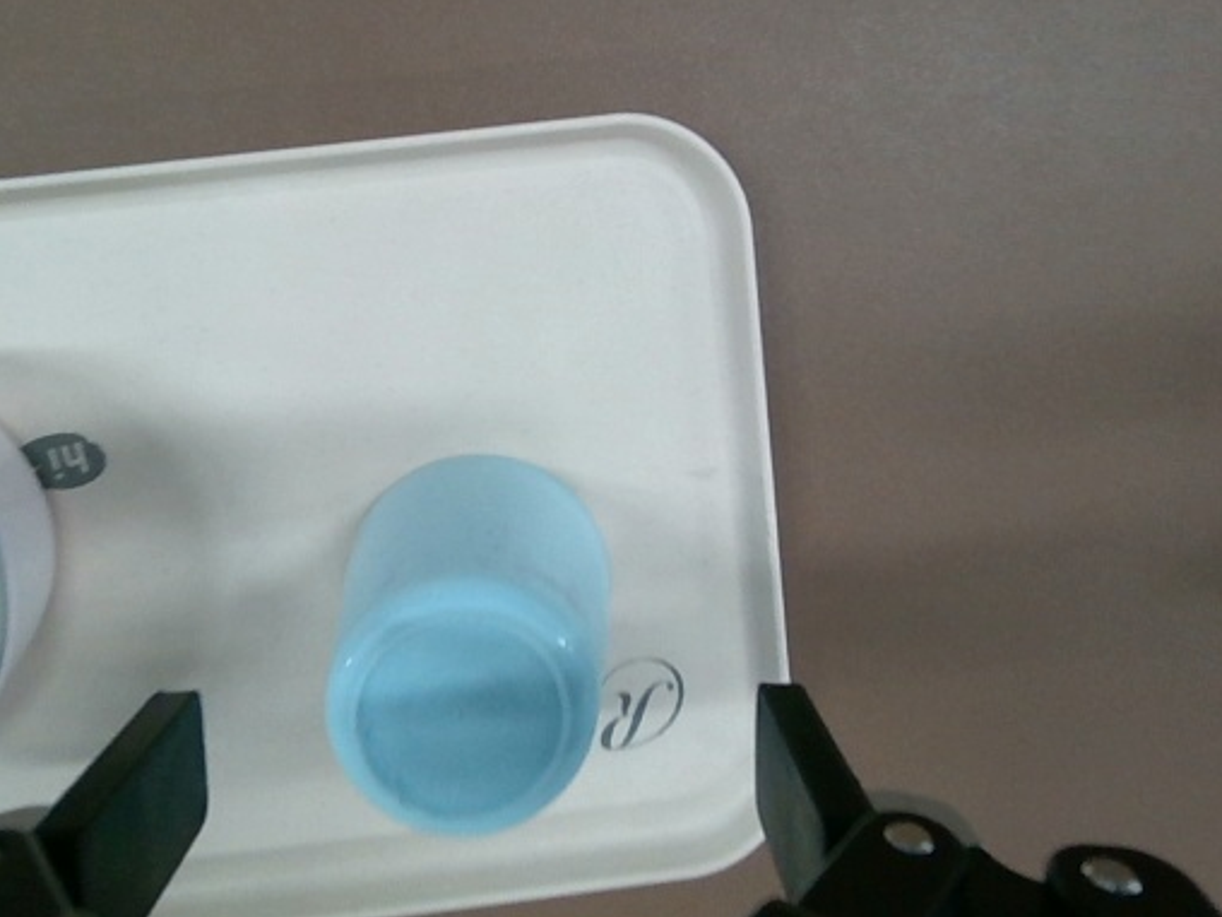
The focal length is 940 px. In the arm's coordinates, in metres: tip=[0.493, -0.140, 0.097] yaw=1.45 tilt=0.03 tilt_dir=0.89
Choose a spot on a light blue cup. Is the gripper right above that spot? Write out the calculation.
Light blue cup: at (465, 684)
Going straight down, the gripper lands at: (488, 661)
Gap right in the image ≈ -0.004 m
Gap up in the image ≈ -0.005 m
Image right, in the arm's axes = (cos(yaw), sin(yaw)) = (cos(1.45), sin(1.45)) = (0.121, 0.993)
Image up, in the arm's axes = (-sin(yaw), cos(yaw)) = (-0.993, 0.121)
Move = gap right · image right + gap up · image up = -0.004 · (0.121, 0.993) + (-0.005) · (-0.993, 0.121) = (0.004, -0.005) m
Target = tip + move = (0.493, -0.140) + (0.004, -0.005) = (0.497, -0.145) m
Length of the move = √(0.004² + (-0.005)²) = 0.006 m
Lined up (within 0.02 m)? 0.006 < 0.02, so yes
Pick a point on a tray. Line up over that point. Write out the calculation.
Tray: at (224, 342)
Going straight down, the gripper lands at: (488, 661)
Gap right in the image ≈ -0.075 m
Gap up in the image ≈ 0.056 m
Image right, in the arm's axes = (cos(yaw), sin(yaw)) = (cos(1.45), sin(1.45)) = (0.121, 0.993)
Image up, in the arm's axes = (-sin(yaw), cos(yaw)) = (-0.993, 0.121)
Move = gap right · image right + gap up · image up = -0.075 · (0.121, 0.993) + 0.056 · (-0.993, 0.121) = (-0.065, -0.068) m
Target = tip + move = (0.493, -0.140) + (-0.065, -0.068) = (0.428, -0.208) m
Length of the move = √((-0.065)² + (-0.068)²) = 0.094 m
Lined up already (within 0.02 m)? 0.094 ≥ 0.02, so no
